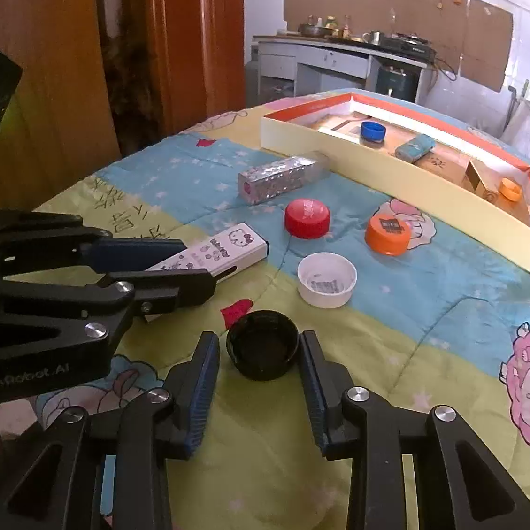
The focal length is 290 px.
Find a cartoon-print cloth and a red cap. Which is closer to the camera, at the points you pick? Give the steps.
Cartoon-print cloth: pixel (444, 321), depth ~ 13.2 cm
Red cap: pixel (306, 218), depth ~ 17.7 cm
Depths: 13.2 < 17.7
Closer: cartoon-print cloth
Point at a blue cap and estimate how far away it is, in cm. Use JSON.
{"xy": [372, 131], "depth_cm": 28.5}
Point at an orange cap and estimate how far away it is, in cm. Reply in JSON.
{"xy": [387, 234], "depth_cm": 16.5}
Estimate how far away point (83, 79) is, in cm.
20.4
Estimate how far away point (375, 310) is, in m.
0.140
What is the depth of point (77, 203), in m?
0.211
